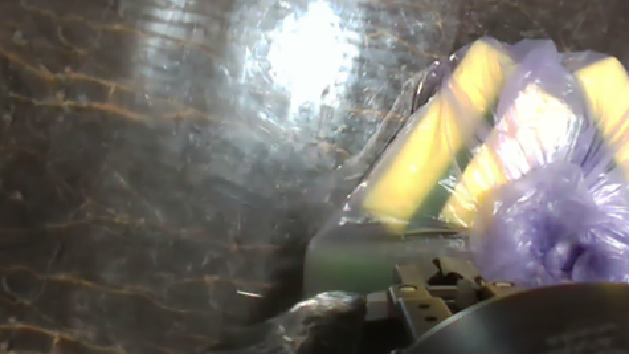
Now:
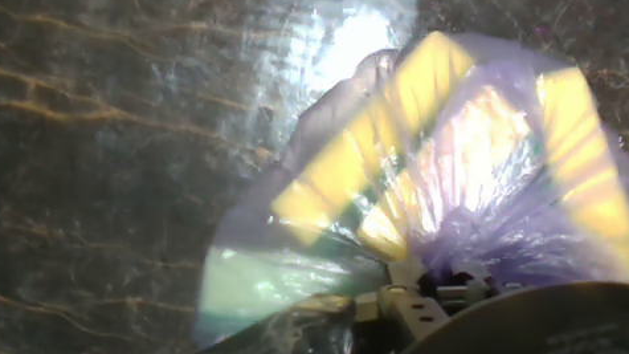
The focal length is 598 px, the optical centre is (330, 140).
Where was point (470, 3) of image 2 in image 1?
[504, 13]
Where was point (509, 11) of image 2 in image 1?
[537, 19]
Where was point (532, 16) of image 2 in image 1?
[557, 24]
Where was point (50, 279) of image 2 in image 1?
[134, 264]
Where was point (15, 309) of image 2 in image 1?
[101, 293]
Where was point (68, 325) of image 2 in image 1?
[151, 306]
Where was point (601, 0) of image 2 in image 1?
[613, 11]
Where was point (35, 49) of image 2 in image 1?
[114, 55]
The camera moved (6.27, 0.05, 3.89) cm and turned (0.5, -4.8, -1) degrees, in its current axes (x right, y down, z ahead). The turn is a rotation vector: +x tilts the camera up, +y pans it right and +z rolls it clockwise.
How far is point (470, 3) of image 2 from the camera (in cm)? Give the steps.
In image 1: (504, 13)
Lens distortion: small
Without the rotation = (504, 13) rotated by (-0.5, 4.8, 1) degrees = (562, 18)
Disparity in x = 562 - 470 = 92 px
Pixels from centre = 562 - 330 = 232 px
Depth = (focal length * move right - pixels from centre * move ahead) / disparity = (598 * 6.27 - 232 * 3.89) / 92 = (3749.46 - 902.48) / 92 = 2846.98 / 92 = 30.9 cm
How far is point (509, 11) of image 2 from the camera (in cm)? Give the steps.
In image 1: (537, 19)
Lens distortion: small
Without the rotation = (537, 19) rotated by (-0.5, 4.8, 1) degrees = (597, 25)
Disparity in x = 597 - 509 = 88 px
Pixels from centre = 597 - 330 = 267 px
Depth = (focal length * move right - pixels from centre * move ahead) / disparity = (598 * 6.27 - 267 * 3.89) / 88 = (3749.46 - 1038.63) / 88 = 2710.83 / 88 = 30.8 cm
